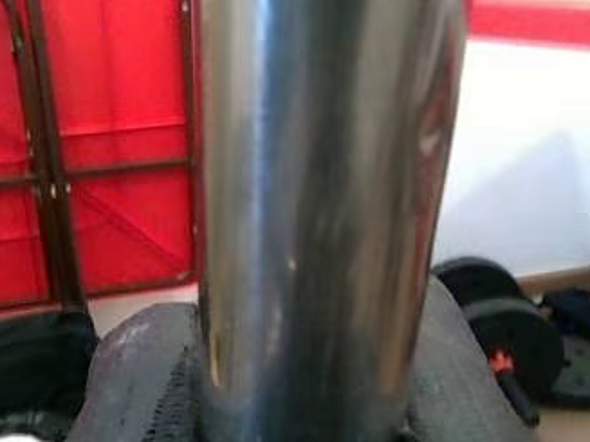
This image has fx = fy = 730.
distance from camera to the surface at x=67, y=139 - 1.118 metres.
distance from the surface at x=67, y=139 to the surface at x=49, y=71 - 0.128 metres.
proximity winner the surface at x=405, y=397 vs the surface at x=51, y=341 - The surface at x=405, y=397.
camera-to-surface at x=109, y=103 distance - 1.123 metres.
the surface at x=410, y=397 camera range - 0.070 metres.
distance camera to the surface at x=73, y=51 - 1.077 metres.
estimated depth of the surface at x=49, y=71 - 1.026 metres.
